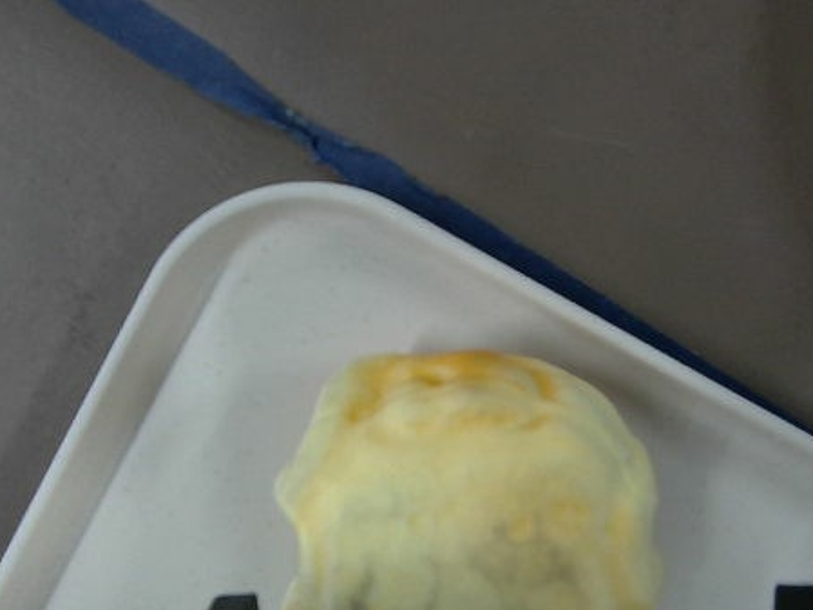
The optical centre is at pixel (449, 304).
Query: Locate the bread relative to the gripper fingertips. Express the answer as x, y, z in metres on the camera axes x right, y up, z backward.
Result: (-0.009, 0.026, 0.019)
